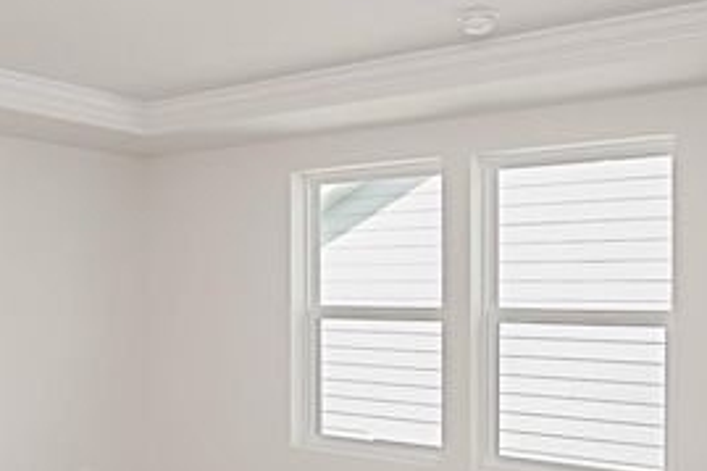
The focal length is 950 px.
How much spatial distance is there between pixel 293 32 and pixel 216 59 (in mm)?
488

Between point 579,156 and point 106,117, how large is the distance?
2.22 meters

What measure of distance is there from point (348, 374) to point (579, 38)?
2.19 meters

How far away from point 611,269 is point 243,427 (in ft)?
7.04

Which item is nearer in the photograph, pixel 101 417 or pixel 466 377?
pixel 466 377

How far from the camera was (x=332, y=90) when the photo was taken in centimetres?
418

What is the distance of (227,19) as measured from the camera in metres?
3.36

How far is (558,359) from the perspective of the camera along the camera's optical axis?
14.3ft

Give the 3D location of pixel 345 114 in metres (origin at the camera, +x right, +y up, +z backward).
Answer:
(-0.05, 0.55, -4.39)

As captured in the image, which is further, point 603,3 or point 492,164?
point 492,164

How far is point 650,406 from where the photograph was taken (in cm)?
412

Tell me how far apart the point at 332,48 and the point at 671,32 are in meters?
1.23

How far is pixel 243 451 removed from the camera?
5.17 m

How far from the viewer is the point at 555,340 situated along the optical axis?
4369mm

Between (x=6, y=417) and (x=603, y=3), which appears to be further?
(x=6, y=417)

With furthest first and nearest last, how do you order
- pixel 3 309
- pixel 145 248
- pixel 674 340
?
pixel 145 248 > pixel 3 309 > pixel 674 340

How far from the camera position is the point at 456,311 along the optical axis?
4.55m

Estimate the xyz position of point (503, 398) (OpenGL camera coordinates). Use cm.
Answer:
(68, -75, -447)

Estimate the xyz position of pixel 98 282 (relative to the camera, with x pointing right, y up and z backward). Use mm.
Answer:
(-1454, -269, -5285)

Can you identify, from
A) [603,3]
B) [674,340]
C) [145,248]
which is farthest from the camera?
[145,248]

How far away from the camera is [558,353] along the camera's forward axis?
171 inches

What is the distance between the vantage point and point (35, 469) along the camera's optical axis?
488 cm

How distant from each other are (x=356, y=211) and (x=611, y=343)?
4.83ft
